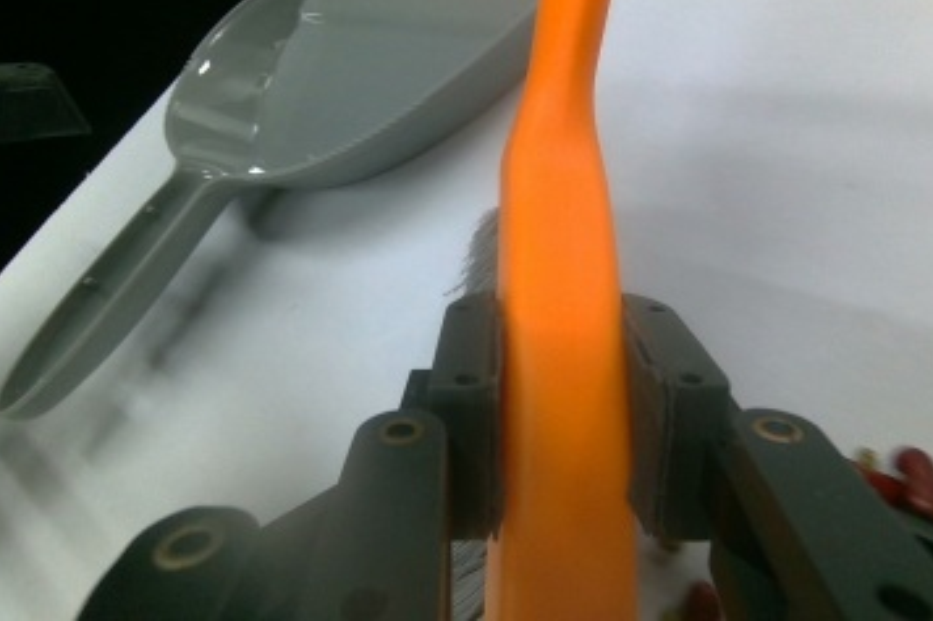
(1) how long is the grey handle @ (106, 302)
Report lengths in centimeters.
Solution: 10.2 cm
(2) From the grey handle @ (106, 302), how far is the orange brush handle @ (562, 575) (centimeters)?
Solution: 20.1 cm
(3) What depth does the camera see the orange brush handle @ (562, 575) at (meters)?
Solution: 0.071 m
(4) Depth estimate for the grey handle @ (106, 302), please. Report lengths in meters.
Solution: 0.201 m
